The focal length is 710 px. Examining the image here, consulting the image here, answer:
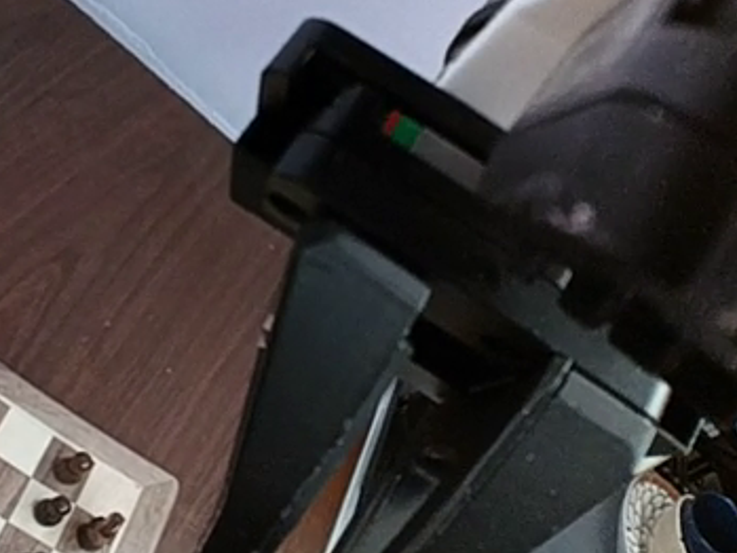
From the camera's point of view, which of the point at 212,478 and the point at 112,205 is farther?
the point at 112,205

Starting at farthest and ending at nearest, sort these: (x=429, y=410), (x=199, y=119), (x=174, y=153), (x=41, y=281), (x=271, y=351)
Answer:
(x=199, y=119) → (x=174, y=153) → (x=41, y=281) → (x=429, y=410) → (x=271, y=351)

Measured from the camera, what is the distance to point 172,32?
26.88 inches

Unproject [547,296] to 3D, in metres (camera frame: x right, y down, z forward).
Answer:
(0.027, 0.003, 0.104)

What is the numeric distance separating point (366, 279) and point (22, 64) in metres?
0.56

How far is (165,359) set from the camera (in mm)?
493

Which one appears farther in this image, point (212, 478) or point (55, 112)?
point (55, 112)

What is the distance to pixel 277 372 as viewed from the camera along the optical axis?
100 millimetres

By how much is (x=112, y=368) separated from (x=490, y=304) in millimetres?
407

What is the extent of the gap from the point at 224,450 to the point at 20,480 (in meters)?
0.17

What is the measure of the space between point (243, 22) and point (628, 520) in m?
0.69

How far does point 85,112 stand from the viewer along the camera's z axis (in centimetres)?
56.3

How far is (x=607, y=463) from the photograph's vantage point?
0.335 feet

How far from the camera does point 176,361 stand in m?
0.50

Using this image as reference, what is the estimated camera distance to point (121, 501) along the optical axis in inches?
15.20

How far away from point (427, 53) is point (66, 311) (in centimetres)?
39.8

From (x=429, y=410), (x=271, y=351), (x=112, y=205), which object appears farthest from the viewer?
(x=112, y=205)

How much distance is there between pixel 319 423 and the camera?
3.95 inches

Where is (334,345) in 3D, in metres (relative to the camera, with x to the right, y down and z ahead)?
(-0.005, 0.010, 0.100)

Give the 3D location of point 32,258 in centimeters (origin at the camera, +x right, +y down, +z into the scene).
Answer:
(-23.2, -1.1, 45.5)

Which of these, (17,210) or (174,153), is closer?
(17,210)

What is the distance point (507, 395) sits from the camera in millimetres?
109

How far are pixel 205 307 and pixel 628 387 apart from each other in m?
0.47
